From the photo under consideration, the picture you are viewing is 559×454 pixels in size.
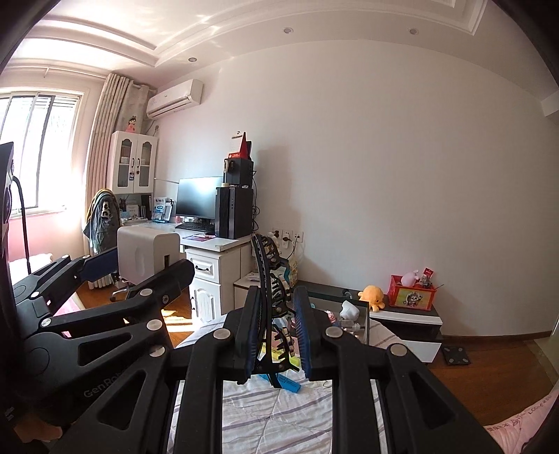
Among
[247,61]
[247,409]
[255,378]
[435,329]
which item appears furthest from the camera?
[247,61]

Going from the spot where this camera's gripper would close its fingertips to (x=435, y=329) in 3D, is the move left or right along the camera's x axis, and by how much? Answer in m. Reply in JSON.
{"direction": "right", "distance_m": 1.030}

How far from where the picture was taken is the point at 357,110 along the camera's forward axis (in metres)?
1.352

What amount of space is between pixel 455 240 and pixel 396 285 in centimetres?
62.1

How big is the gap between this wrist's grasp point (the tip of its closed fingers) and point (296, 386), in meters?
0.313

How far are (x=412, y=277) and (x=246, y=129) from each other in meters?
1.760

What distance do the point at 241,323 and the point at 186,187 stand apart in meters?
1.970

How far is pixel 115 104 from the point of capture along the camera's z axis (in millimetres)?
1599

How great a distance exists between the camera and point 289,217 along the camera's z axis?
5.462ft

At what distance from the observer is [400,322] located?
1.087 metres

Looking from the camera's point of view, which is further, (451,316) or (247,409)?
(451,316)

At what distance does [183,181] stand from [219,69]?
1.313 meters

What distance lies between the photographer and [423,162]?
123.2cm

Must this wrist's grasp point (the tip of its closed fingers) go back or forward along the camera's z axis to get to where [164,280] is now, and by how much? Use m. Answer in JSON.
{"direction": "back", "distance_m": 0.020}

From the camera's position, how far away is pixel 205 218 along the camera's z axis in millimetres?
1788

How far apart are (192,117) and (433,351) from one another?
9.687ft

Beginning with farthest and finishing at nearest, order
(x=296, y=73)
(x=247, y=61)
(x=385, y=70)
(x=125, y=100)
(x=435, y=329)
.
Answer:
(x=125, y=100) → (x=247, y=61) → (x=296, y=73) → (x=385, y=70) → (x=435, y=329)

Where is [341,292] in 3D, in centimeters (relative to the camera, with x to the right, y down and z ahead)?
(47.9, 38.2, 147.6)

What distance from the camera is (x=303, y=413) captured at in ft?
0.895

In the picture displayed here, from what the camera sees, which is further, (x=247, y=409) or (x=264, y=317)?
(x=247, y=409)

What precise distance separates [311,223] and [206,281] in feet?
2.858

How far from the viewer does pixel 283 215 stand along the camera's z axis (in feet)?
5.506

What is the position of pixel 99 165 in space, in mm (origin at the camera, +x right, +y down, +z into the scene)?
(-1889, -788, 1625)

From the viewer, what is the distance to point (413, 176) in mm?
1279

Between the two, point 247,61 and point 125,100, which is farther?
point 125,100

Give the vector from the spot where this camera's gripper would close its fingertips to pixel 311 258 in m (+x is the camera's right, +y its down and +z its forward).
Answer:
(0.276, 0.113, 1.514)

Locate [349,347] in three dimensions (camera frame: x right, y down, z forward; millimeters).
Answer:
(26, 38, 65)
